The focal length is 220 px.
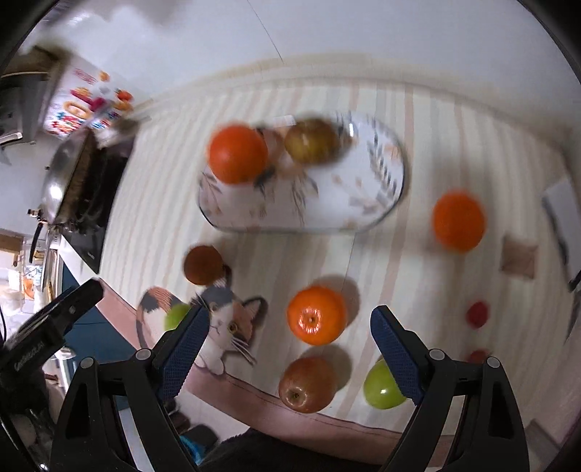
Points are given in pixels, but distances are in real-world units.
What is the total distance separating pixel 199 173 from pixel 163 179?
0.105 m

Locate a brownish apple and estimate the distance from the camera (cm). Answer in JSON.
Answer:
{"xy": [312, 139], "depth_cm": 22.1}

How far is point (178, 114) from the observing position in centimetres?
41.8

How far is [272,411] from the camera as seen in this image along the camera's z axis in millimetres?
250

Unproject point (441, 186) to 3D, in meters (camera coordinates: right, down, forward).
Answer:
(0.188, -0.074, 0.223)

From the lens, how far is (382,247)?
9.48 inches

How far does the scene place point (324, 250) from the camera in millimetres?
263

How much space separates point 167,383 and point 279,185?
26.2 centimetres

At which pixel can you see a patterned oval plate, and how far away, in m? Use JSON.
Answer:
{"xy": [362, 210], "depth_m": 0.240}

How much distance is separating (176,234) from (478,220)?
42.5cm

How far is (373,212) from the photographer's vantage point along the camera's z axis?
229 mm

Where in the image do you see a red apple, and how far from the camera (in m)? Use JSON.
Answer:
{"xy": [307, 383], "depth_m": 0.190}

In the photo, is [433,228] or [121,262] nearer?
[433,228]

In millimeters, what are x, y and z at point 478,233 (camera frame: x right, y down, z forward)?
(190, -13, 166)

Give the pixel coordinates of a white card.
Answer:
(563, 229)

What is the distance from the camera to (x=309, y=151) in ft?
0.745

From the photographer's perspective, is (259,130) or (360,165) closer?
(360,165)

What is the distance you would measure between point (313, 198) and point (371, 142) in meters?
0.104

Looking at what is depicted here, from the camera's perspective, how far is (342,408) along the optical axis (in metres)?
0.222

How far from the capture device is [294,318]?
0.220m
